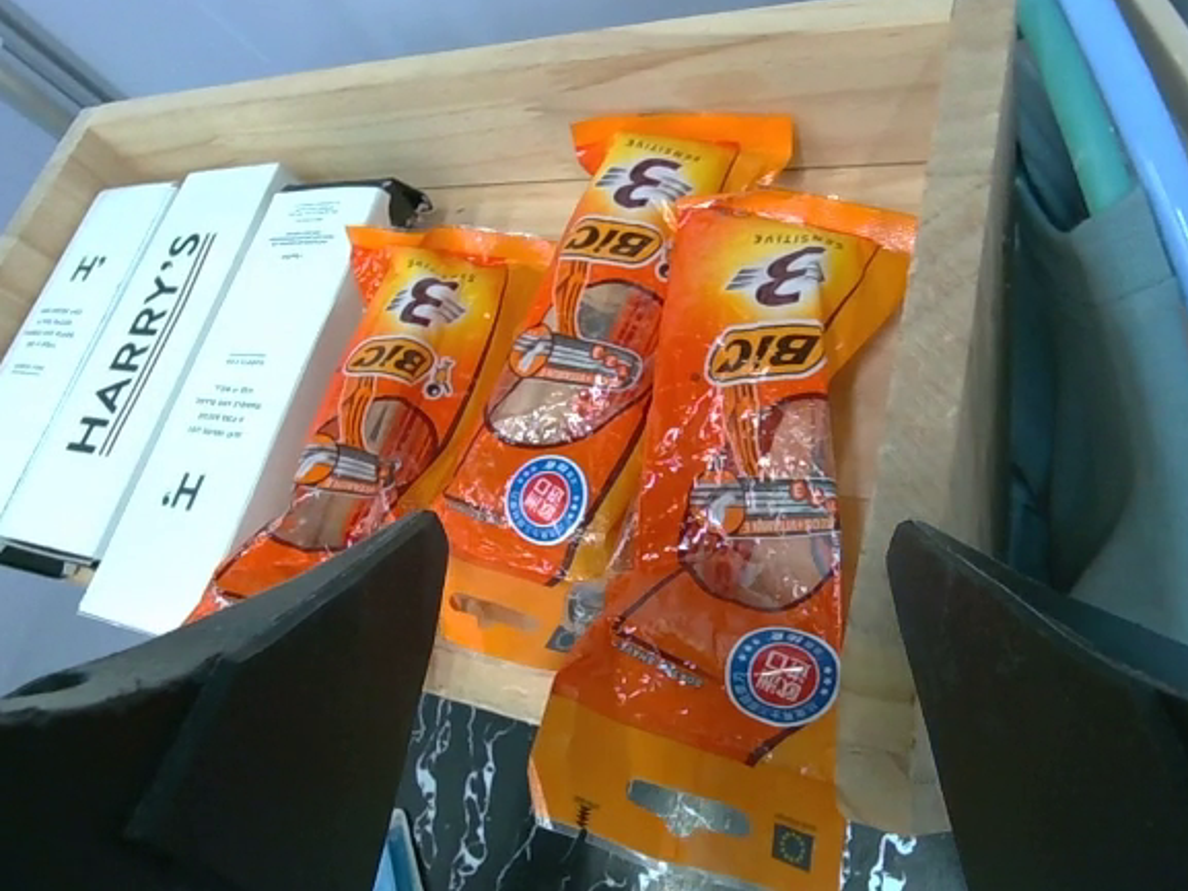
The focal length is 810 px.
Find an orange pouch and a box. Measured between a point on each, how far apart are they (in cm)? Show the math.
Orange pouch: at (692, 698), depth ≈ 17.6 cm
Box: at (66, 505), depth ≈ 28.2 cm
Gap in the image plane ≈ 22.1 cm
Depth gap = 28.2 - 17.6 = 10.6 cm
Distance = sqrt(gap in the image plane^2 + depth gap^2) = sqrt(22.1^2 + 10.6^2) = 24.5 cm
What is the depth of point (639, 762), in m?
0.175
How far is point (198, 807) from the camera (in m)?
0.074
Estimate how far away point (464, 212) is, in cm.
31.3
